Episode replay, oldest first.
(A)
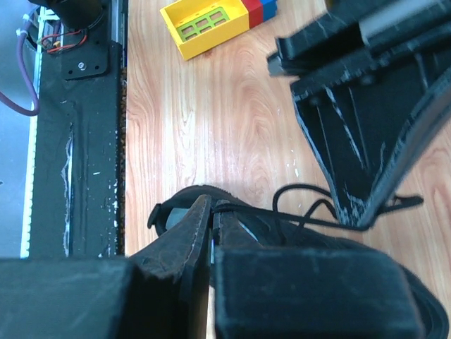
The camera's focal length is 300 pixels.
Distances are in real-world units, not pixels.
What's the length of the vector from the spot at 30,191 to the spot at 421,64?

approximately 44.1 centimetres

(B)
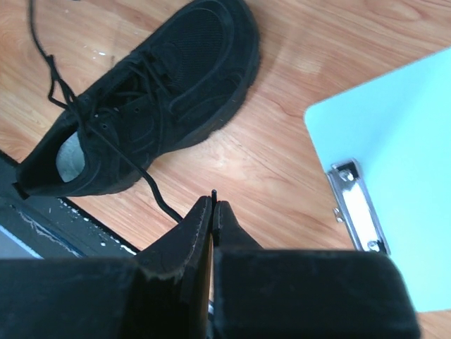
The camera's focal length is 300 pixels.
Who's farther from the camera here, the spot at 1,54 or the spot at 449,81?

the spot at 1,54

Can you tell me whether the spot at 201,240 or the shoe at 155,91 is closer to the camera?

the spot at 201,240

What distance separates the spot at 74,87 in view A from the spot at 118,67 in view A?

approximately 6.8 centimetres

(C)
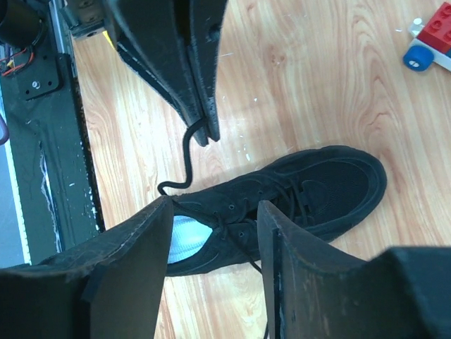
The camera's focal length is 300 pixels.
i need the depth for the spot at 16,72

approximately 44.3 centimetres

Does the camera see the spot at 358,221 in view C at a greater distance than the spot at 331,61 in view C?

no

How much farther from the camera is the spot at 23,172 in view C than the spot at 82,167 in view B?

12.1 centimetres

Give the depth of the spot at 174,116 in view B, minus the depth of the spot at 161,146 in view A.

-11.5 centimetres

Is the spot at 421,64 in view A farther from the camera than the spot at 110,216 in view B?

no

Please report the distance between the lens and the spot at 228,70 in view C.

approximately 37.8 centimetres

